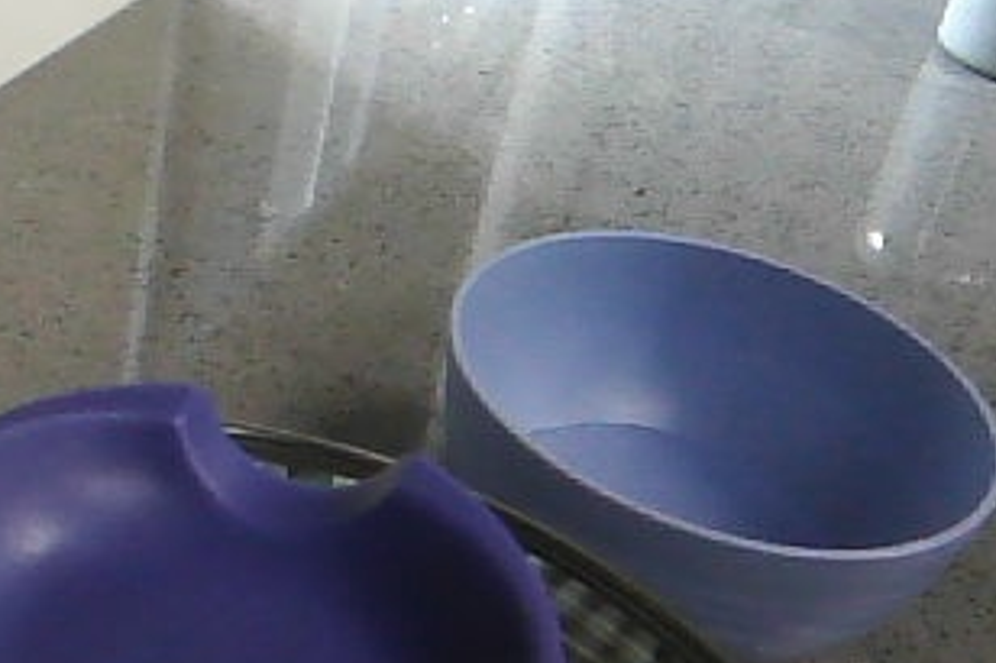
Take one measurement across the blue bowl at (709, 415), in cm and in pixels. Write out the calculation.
Actual size ≈ 14.7 cm
Edges: (481, 269), (941, 571)
Apparent size = √((941 - 481)² + (571 - 269)²) = 550 px
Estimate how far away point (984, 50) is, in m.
0.842
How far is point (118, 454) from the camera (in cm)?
15.5
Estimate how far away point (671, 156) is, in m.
0.694
